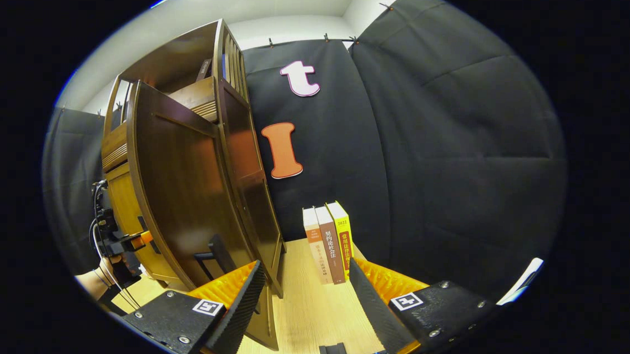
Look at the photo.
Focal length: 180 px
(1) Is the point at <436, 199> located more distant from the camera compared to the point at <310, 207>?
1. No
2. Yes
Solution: 1.
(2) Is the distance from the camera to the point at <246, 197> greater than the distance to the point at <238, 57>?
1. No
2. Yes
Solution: 1.
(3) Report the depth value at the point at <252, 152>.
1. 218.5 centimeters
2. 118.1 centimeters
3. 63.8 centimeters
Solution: 3.
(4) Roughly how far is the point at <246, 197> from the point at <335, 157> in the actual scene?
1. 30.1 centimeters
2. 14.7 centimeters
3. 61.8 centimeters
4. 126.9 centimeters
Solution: 3.
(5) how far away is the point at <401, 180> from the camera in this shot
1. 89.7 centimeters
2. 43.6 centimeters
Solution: 1.
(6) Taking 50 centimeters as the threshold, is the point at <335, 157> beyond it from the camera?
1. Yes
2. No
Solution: 1.
